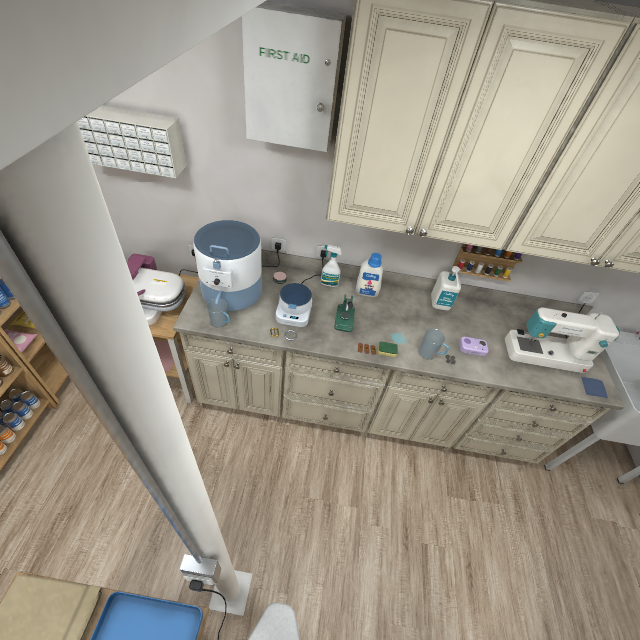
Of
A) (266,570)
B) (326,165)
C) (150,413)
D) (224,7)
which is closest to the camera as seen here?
(224,7)

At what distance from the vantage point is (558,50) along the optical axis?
1.14m

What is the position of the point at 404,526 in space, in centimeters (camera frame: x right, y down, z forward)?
(50.2, 122.7, 224.5)

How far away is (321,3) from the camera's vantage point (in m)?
1.40

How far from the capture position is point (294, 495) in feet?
7.54

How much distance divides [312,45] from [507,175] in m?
0.86

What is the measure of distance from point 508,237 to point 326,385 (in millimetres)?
1188

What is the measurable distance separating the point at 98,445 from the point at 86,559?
0.64 metres

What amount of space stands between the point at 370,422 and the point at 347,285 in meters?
0.90

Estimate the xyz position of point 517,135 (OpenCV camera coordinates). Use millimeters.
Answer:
(689, -644, 1319)

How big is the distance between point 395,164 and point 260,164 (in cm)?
75.1

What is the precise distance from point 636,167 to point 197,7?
5.272 feet

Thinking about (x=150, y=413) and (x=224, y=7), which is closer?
(x=224, y=7)

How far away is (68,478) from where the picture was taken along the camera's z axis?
222.9 cm

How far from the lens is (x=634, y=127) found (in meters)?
1.25

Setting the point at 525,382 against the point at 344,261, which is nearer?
the point at 525,382

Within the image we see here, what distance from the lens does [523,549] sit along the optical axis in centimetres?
222.8

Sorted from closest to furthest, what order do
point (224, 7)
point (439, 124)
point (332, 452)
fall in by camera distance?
point (224, 7), point (439, 124), point (332, 452)

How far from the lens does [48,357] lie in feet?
8.61

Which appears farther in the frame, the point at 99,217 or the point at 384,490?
the point at 384,490

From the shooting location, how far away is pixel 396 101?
4.246 ft

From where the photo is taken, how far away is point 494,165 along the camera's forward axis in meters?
1.40

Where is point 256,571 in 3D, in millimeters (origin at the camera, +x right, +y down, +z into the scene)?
(-339, 1344, 2019)
